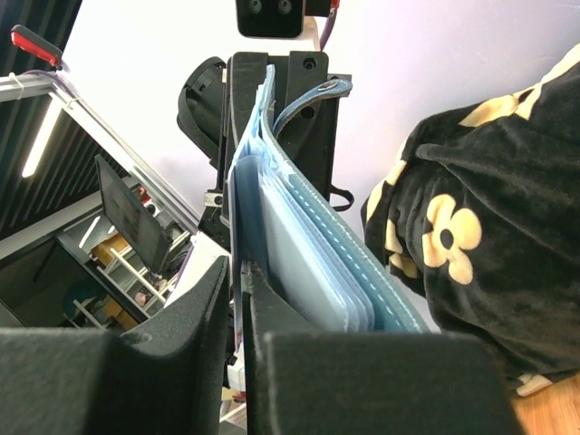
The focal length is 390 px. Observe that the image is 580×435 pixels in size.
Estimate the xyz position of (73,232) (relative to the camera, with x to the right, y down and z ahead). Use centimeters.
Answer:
(-256.3, 17.8, 438.4)

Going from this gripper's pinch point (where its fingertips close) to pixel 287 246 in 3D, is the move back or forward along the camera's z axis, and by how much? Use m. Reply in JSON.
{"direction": "back", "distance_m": 0.038}

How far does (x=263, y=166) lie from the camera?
122 millimetres

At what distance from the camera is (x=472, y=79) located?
1.847 ft

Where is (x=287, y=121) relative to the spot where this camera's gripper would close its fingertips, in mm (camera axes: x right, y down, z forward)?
(19, -68, 54)

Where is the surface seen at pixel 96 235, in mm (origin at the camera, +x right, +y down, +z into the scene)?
(-2320, 212, 4461)

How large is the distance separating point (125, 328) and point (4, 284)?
141.8 centimetres

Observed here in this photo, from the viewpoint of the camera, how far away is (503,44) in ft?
1.76

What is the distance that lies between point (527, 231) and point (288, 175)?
403 mm

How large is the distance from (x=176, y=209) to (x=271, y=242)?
715mm

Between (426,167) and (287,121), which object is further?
(426,167)

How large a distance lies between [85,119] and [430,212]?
68.5 cm

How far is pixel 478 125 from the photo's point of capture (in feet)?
1.77

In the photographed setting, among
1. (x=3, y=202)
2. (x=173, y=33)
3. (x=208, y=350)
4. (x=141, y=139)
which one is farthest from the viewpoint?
(x=3, y=202)

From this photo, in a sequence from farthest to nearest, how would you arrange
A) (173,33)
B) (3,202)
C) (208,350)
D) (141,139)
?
(3,202) > (141,139) > (173,33) > (208,350)

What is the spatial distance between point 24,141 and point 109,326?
8.579 feet

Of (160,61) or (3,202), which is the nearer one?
(160,61)

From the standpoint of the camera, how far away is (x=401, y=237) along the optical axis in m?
0.59

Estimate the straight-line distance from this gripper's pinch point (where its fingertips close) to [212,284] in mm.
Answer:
38

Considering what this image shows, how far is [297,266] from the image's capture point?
104 mm

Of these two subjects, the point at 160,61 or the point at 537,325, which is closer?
the point at 537,325

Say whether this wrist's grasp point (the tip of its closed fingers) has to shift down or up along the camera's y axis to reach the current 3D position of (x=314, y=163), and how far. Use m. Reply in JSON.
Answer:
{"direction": "up", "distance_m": 0.050}

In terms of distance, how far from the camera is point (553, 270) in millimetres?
428

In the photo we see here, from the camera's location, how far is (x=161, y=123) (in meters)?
0.74

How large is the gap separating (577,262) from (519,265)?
0.166 ft

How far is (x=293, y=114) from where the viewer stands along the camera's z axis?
0.654 feet

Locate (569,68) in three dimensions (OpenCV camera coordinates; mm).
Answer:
(318, -171, 474)
